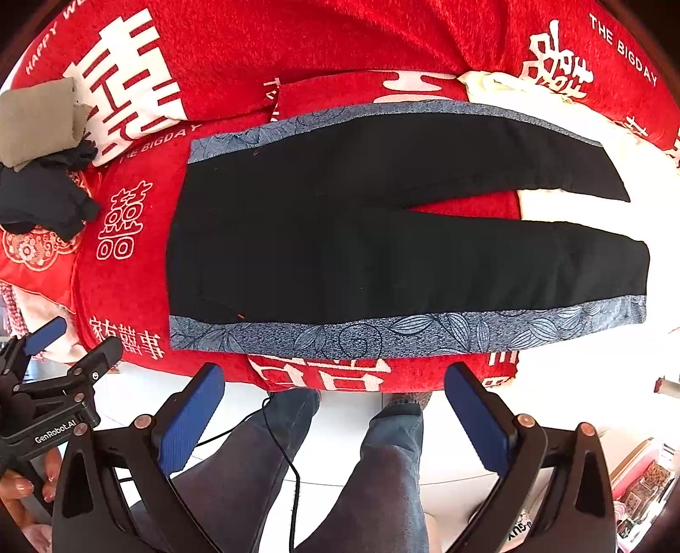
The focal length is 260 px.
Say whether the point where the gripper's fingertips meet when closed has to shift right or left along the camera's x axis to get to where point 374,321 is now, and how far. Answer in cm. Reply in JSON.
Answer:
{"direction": "right", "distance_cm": 4.7}

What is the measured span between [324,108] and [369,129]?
0.405ft

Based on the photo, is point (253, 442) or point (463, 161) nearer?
point (463, 161)

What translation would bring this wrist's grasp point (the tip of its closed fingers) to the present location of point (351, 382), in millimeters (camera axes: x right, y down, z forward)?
(25, 92, 220)

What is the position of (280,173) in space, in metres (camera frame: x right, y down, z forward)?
(-0.077, -0.169, 0.351)

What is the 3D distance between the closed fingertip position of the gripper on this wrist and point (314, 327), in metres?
0.180

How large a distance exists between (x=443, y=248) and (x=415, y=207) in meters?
0.067

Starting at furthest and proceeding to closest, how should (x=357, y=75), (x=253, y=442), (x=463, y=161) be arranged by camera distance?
(x=253, y=442) → (x=357, y=75) → (x=463, y=161)

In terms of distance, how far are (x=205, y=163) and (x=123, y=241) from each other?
0.240 metres

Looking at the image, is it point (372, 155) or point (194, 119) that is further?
point (194, 119)

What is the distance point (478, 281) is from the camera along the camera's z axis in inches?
10.44

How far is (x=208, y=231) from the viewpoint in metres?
0.357

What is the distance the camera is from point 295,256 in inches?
12.45

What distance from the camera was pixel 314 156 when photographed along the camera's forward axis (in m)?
0.339

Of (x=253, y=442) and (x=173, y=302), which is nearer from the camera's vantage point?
(x=173, y=302)

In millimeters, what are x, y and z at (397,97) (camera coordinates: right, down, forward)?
(109, -326, 347)

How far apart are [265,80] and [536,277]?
566mm

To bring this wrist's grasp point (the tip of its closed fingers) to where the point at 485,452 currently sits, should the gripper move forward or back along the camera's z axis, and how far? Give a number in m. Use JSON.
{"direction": "back", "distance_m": 0.062}

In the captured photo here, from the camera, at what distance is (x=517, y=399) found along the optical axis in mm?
707

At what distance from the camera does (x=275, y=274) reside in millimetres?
324

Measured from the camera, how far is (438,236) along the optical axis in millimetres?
272

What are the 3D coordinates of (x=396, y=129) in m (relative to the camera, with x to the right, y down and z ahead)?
(0.090, -0.226, 0.314)

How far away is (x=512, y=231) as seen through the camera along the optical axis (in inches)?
10.17

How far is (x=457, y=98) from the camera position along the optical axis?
32.3cm

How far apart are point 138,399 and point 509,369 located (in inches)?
54.94

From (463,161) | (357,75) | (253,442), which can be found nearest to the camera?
(463,161)

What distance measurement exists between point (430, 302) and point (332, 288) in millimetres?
113
